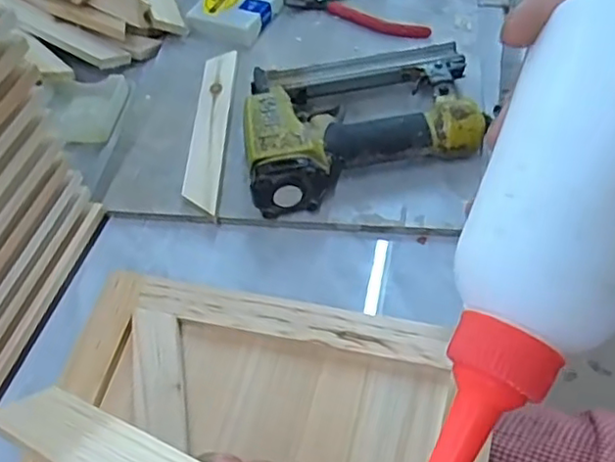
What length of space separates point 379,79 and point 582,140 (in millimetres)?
364

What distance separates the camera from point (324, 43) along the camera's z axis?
600mm

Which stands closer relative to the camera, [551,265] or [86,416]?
[551,265]

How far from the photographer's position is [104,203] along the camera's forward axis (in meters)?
0.483

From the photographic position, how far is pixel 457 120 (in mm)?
456

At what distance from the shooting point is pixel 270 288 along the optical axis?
43.8 cm

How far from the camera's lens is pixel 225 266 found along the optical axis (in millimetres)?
451

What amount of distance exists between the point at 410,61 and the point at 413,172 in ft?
0.336

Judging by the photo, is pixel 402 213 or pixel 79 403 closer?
pixel 79 403

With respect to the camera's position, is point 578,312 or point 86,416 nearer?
point 578,312

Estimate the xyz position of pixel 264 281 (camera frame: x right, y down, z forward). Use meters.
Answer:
(-0.030, 0.035, 0.441)

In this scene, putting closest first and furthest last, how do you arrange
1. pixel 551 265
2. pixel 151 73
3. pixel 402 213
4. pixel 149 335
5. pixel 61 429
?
1. pixel 551 265
2. pixel 61 429
3. pixel 149 335
4. pixel 402 213
5. pixel 151 73

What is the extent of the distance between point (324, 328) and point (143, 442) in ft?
0.556

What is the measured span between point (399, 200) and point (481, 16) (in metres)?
0.249

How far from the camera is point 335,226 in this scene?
1.501ft

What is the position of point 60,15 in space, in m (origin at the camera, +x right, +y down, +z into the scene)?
(-0.234, -0.204, 0.599)

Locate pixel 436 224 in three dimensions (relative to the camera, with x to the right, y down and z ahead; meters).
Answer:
(0.091, -0.004, 0.446)

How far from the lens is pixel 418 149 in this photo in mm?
460

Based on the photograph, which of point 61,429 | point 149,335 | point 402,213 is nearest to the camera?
point 61,429

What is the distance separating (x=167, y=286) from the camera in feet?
1.373

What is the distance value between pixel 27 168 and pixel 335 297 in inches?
8.53

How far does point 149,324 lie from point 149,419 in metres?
0.065

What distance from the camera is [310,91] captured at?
519 mm
